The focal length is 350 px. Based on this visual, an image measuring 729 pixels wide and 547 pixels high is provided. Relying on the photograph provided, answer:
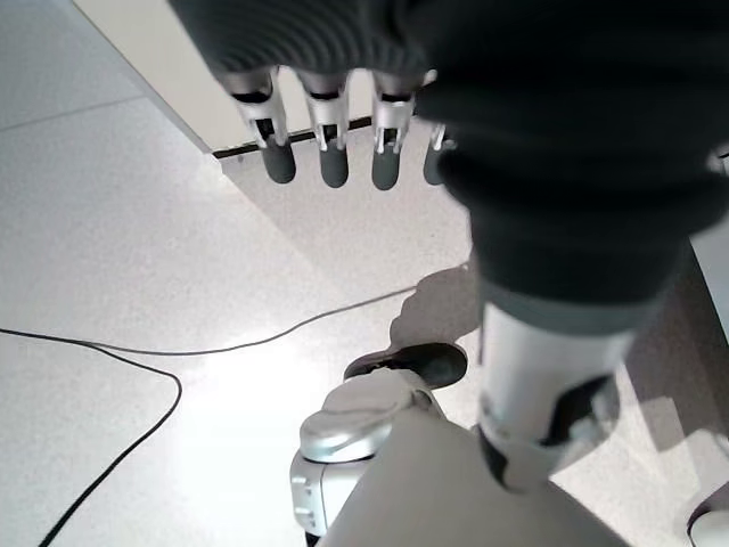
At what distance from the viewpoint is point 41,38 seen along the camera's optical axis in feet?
2.320

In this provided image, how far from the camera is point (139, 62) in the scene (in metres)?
0.439

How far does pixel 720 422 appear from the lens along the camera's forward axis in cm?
51.8

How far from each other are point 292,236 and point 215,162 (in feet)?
0.657

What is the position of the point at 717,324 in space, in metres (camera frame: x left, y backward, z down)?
(-0.532, -0.526, 0.032)

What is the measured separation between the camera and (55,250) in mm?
623

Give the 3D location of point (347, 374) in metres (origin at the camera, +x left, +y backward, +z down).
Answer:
(0.019, -0.552, 0.113)

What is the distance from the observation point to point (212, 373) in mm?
571

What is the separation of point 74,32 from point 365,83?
0.639 metres

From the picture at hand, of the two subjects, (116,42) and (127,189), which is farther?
(127,189)

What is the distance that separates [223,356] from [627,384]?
24.96 inches

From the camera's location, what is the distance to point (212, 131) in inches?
22.68

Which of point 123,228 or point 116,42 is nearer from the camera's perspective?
point 116,42

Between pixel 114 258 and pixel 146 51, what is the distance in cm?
33.9

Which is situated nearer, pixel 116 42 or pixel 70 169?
pixel 116 42

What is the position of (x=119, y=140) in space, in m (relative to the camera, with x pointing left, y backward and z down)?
(0.446, -0.654, -0.300)

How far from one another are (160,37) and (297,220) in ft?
0.942

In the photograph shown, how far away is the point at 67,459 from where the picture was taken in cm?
55.8

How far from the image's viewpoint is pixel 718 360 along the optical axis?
0.525 m

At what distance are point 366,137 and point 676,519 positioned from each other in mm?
756

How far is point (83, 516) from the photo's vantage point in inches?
21.41
